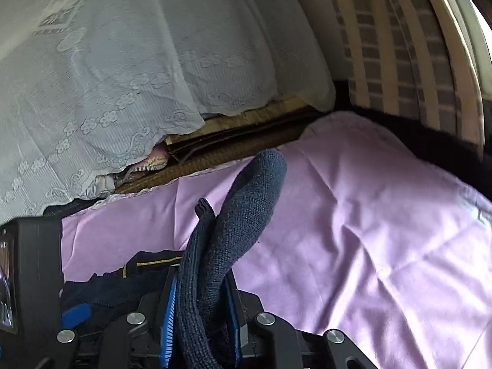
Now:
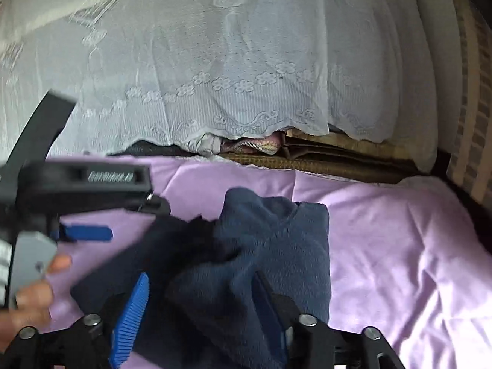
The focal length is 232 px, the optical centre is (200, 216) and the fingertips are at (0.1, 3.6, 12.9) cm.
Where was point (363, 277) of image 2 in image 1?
[262, 270]
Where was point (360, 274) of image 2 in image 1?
[257, 269]
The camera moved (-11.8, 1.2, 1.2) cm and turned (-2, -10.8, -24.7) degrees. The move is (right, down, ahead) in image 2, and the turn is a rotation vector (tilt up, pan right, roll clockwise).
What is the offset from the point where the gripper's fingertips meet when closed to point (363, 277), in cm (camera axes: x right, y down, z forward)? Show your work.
In image 1: (262, 270)
Lens distortion: too large to triangulate
Depth by eye ≈ 23.0 cm
Right of the camera ≈ 20.3 cm
Down from the camera ≈ 7.5 cm
Offset = (right, down, depth) - fingertips = (20.3, 7.5, 23.0) - (0.1, 3.6, 12.9) = (20.2, 3.9, 10.1) cm
Would closing now pinch that exact spot? no
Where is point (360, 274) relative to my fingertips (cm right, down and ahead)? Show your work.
In image 1: (257, 269)
Lens distortion: too large to triangulate
Depth by eye ≈ 23.5 cm
Right of the camera ≈ 20.0 cm
Down from the camera ≈ 7.3 cm
Offset = (right, down, depth) - fingertips = (20.0, 7.3, 23.5) - (0.1, 3.6, 12.9) = (19.9, 3.7, 10.6) cm
Would closing now pinch that exact spot? no
